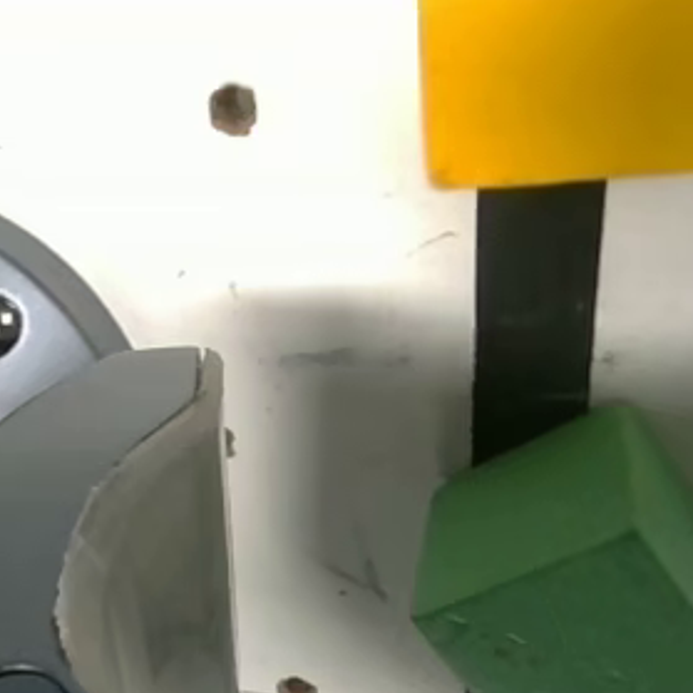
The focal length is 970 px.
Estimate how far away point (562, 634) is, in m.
0.150
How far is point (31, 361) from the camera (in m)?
0.187
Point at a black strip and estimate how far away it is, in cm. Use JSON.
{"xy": [535, 321], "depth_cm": 16.8}
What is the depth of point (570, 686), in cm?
15.5
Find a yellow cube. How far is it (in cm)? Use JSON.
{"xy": [614, 3], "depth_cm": 10.5}
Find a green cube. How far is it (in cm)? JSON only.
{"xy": [594, 587], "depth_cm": 14.4}
